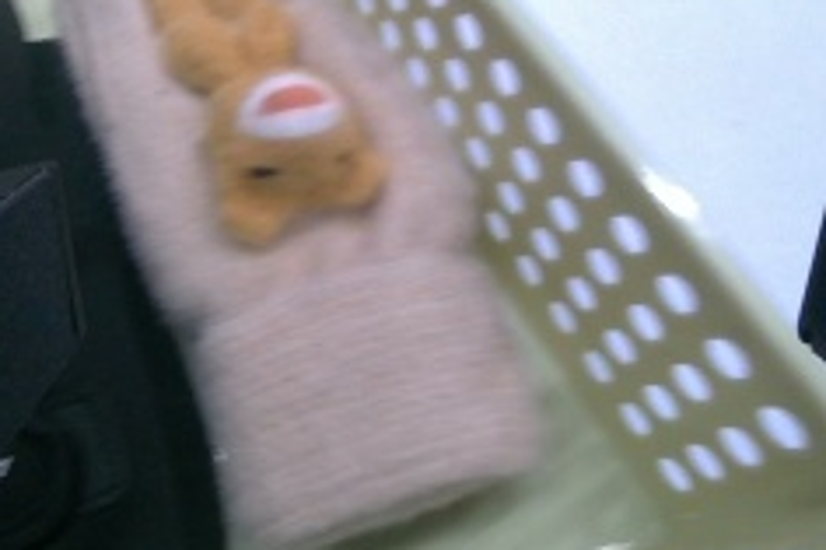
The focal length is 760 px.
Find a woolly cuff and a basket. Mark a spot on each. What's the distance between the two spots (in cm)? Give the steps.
Woolly cuff: pixel (372, 415), depth ≈ 16.1 cm
Basket: pixel (715, 513), depth ≈ 17.1 cm
Difference in the image plane ≈ 8.1 cm
Depth difference = 17.1 − 16.1 = 1.0 cm
Distance = √(difference in the image plane² + depth difference²) = √(8.1² + 1.0²) = 8.2 cm
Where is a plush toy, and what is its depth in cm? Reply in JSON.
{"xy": [295, 162], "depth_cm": 17.4}
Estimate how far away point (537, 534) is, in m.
0.188
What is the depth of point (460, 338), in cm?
17.1
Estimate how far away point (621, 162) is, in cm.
15.4
